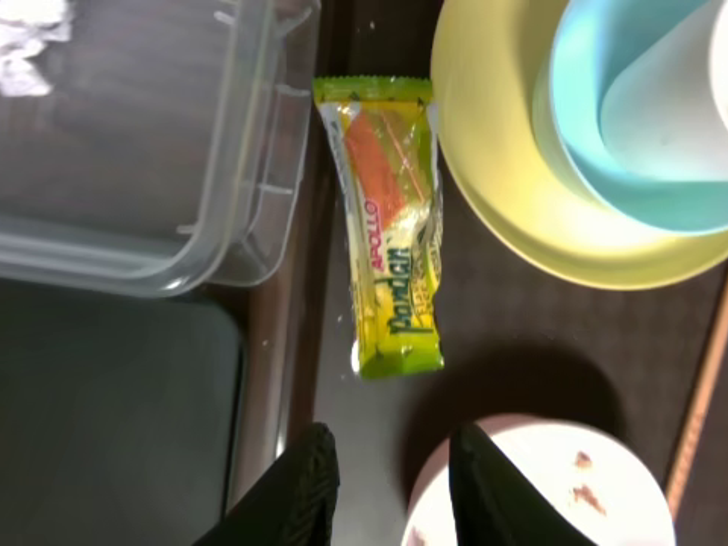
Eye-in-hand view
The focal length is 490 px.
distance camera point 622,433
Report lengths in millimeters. 246
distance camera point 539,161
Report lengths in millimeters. 228
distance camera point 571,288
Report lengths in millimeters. 241
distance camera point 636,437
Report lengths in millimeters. 247
